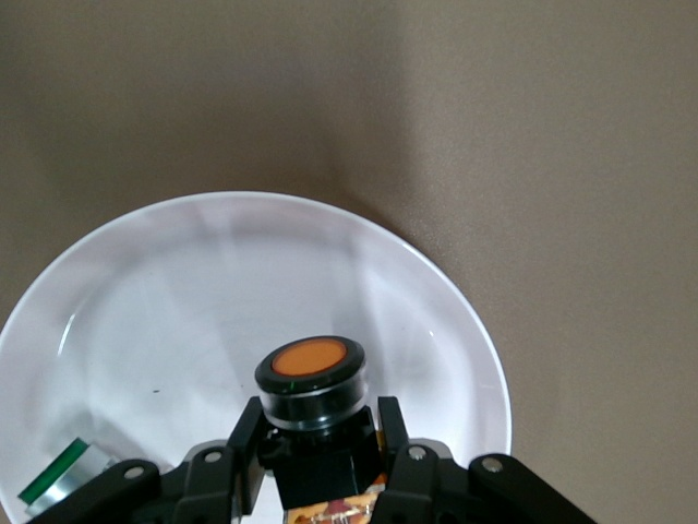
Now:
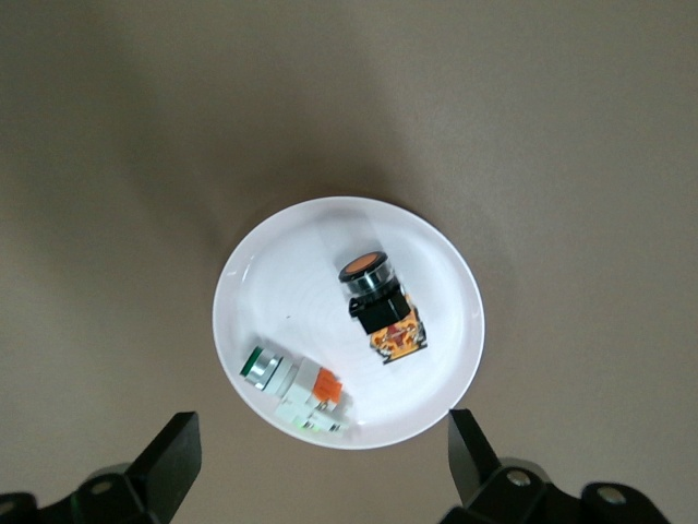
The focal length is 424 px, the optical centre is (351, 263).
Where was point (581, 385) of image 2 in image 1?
out of view
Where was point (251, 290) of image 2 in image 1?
[92, 332]
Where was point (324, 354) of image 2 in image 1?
hidden
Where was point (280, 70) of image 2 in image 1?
out of view
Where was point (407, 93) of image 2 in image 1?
[467, 50]
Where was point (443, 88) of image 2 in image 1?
[529, 62]
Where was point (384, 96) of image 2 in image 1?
[426, 43]
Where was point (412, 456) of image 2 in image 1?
out of view
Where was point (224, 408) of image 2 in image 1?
out of view
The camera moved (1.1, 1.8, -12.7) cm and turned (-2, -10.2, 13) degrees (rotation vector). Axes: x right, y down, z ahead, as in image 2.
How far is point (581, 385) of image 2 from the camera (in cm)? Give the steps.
Match in image 1: out of view, so can't triangulate
Depth ≈ 30.1 cm
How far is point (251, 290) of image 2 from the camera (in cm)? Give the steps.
Match in image 1: (92, 332)
Lens distortion: small
Corrected for the turn = (92, 332) rotated by (2, 10.2, -13) degrees = (205, 355)
Parallax in y = 355 − 290 = 65 px
Pixels from centre = 355 − 263 = 92 px
Depth = (focal length × move down − pixels from centre × move ahead) ÷ parallax = (424 × 1.8 − 92 × (-12.7)) ÷ 65 = (763.2 − (-1168.4)) ÷ 65 = 1931.6 ÷ 65 = 29.7 cm
